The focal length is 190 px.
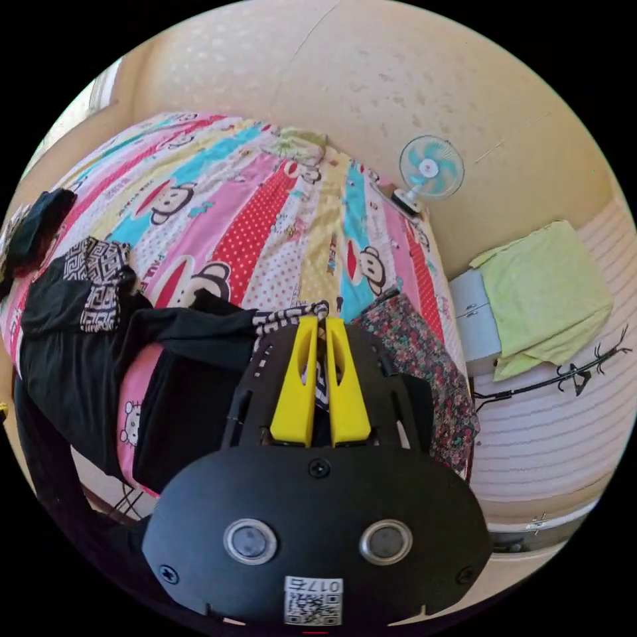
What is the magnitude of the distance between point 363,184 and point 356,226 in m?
0.43

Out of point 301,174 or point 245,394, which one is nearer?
point 245,394

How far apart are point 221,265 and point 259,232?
13.5 cm

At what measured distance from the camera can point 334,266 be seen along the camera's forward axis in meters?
0.48

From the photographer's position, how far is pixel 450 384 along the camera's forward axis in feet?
1.47

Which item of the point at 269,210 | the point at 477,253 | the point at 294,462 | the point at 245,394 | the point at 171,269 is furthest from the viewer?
the point at 477,253

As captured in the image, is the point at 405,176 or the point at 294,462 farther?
the point at 405,176

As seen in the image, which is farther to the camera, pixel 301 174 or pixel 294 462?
pixel 301 174

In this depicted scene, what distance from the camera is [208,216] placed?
384mm

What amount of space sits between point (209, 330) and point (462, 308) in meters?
1.84

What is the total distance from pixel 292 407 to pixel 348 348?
4.1cm

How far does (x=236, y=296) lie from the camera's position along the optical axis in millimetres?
348

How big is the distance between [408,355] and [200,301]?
0.47 metres

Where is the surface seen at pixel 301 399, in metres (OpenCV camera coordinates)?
(-0.007, 0.029, 0.069)

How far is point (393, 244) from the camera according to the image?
662mm

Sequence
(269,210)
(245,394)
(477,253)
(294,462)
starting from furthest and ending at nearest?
(477,253), (269,210), (245,394), (294,462)

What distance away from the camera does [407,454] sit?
46mm

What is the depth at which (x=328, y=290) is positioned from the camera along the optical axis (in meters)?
0.45

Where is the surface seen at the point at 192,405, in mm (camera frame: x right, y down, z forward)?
(-185, 116, 217)

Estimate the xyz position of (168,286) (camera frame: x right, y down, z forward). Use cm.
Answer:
(-30.7, -7.9, 29.8)

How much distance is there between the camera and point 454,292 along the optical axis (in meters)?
1.50

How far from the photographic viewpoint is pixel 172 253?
32.2 cm

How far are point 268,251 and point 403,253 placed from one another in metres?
0.53
